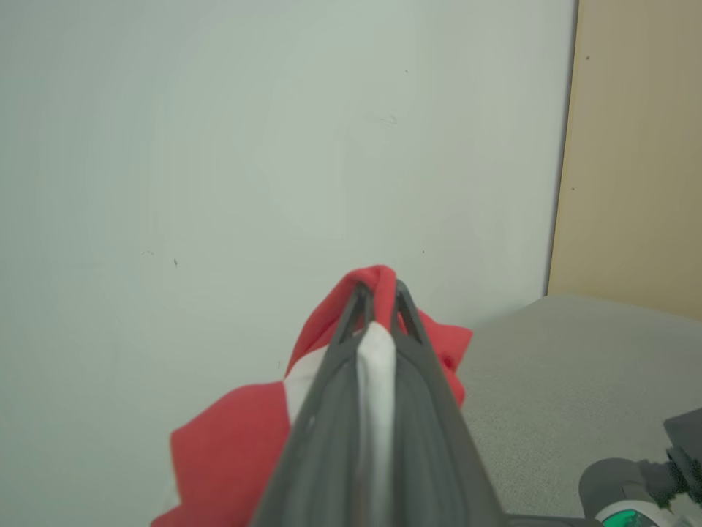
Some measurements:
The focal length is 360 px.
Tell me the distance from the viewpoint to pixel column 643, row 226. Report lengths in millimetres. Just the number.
1023
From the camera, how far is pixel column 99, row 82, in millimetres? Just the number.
415
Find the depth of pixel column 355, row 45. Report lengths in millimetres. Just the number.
635
